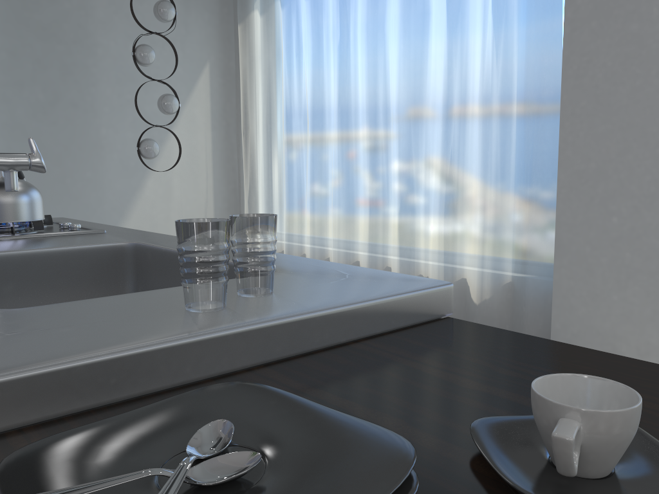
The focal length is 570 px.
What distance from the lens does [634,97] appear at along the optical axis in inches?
103

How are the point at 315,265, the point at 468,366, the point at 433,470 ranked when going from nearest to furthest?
the point at 433,470
the point at 468,366
the point at 315,265

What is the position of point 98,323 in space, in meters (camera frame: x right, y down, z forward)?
(-0.28, 0.09, 0.69)

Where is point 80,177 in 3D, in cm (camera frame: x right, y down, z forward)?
(-201, -56, 461)

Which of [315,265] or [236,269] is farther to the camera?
[315,265]

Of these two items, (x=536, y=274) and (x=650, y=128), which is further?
(x=536, y=274)

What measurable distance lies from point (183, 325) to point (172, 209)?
15.3 feet

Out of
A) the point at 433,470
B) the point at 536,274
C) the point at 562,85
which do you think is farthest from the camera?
the point at 536,274

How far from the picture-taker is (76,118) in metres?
4.55

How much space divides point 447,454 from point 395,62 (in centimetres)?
359

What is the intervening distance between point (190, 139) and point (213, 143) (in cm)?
24

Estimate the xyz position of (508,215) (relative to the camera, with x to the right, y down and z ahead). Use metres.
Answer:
(1.03, -0.18, 3.30)

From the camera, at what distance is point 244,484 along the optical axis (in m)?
0.37

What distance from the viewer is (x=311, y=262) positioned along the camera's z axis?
1.18 metres

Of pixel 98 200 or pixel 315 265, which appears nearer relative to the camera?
pixel 315 265

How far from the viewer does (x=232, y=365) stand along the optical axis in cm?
68

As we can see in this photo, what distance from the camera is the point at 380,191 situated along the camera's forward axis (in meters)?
4.02

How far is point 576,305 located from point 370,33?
2.27 metres

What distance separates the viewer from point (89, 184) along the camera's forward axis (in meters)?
4.66

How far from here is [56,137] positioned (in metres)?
4.47

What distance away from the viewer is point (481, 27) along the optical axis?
3.25 metres

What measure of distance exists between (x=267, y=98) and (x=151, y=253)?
3.63 m

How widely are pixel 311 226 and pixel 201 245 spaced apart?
152 inches
